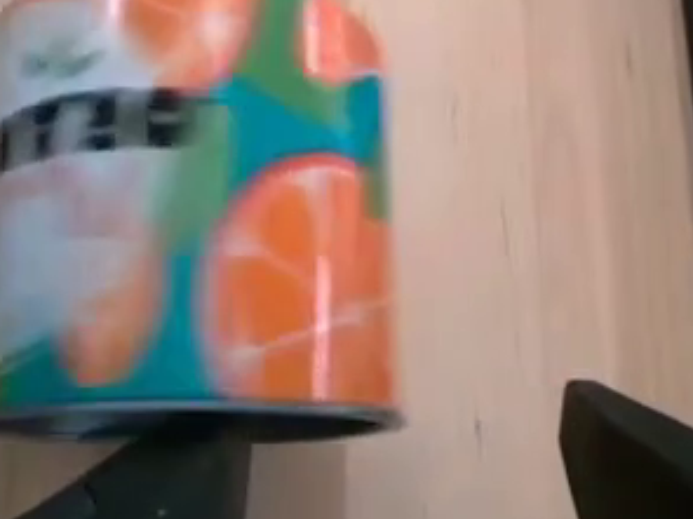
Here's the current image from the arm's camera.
Where along the depth axis is the spot at 562,90, counting from the camera?
=> Approximately 188 mm
Give an estimate of the distance between the spot at 463,470 and the spot at 522,252.
=> Approximately 51 mm
Is the spot at 210,456 at less than 40 mm from the camera? Yes or no?
=> No
Taking 130 mm as the threshold, is the spot at 45,304 beyond it from the camera? Yes or no?
=> No
Identify whichever of the spot at 73,203 and the spot at 463,470 lies farther from the camera.
=> The spot at 463,470
